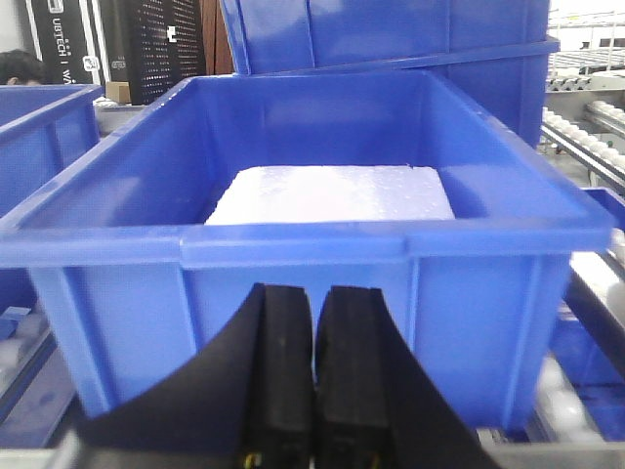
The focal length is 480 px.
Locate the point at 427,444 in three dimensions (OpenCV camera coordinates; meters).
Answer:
(0.018, 0.034, 0.071)

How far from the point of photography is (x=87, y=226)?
0.354m

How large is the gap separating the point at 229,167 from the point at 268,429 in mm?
670

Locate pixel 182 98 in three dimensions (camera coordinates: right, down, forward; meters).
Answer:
(-0.155, -0.149, 0.626)

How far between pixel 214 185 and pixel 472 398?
482 mm

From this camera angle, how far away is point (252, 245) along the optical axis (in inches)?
9.88

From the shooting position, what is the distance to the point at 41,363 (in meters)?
0.409

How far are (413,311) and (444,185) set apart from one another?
290 mm

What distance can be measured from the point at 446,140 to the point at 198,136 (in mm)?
336

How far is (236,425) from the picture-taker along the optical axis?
0.213 feet

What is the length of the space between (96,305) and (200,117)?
17.29 inches

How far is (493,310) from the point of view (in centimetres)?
29.1

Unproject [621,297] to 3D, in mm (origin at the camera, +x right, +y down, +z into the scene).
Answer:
(286, 76, 435)

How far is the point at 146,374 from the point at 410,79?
51.3 centimetres

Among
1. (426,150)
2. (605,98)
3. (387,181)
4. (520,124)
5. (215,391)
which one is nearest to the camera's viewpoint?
(215,391)

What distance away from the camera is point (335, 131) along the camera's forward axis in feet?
2.282

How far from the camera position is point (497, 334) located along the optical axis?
30.0cm

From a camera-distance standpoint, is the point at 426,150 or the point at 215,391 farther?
the point at 426,150

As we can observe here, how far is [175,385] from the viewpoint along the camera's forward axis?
78 mm

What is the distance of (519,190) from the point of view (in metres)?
0.342

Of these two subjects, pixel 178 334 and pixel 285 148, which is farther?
pixel 285 148

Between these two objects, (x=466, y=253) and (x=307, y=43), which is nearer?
(x=466, y=253)

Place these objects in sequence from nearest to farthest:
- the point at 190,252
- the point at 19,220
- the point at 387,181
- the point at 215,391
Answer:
the point at 215,391, the point at 190,252, the point at 19,220, the point at 387,181
